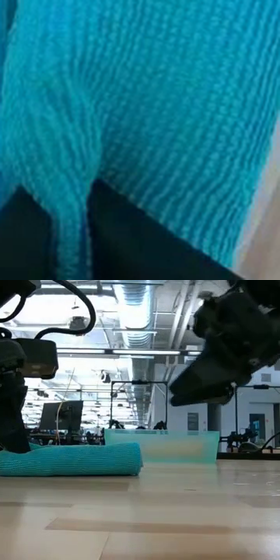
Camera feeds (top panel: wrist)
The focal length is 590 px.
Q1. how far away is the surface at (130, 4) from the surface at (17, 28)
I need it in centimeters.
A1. 2.1 cm

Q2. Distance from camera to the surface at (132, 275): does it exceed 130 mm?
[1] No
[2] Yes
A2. 1

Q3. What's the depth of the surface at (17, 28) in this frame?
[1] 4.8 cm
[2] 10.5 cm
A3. 2

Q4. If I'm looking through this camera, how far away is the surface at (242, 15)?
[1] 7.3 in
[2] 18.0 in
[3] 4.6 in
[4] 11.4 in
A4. 3

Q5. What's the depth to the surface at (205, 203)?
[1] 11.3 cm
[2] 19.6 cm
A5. 1

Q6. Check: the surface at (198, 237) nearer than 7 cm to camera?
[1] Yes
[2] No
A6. 2

